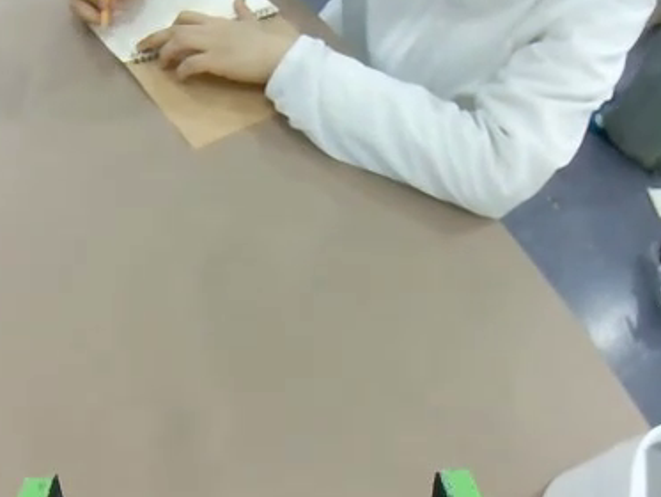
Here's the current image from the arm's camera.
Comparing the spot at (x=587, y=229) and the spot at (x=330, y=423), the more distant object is the spot at (x=587, y=229).
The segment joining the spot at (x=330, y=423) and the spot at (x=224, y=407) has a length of 0.087 metres.
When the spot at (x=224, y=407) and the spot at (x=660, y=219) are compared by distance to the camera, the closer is the spot at (x=224, y=407).
